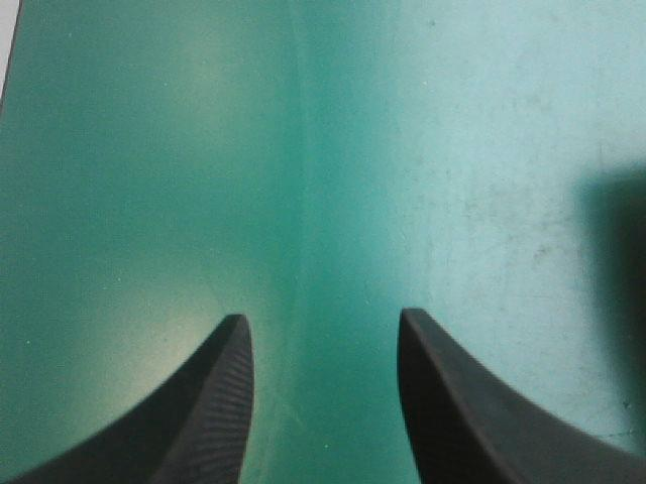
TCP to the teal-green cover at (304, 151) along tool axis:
0.18m.
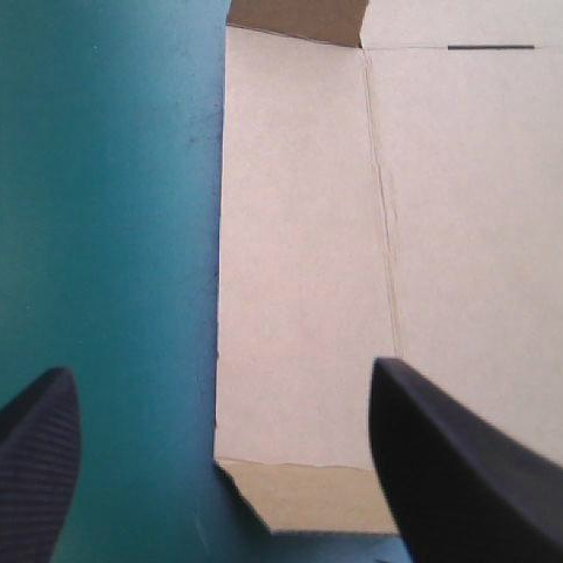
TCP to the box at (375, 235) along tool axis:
0.22m.
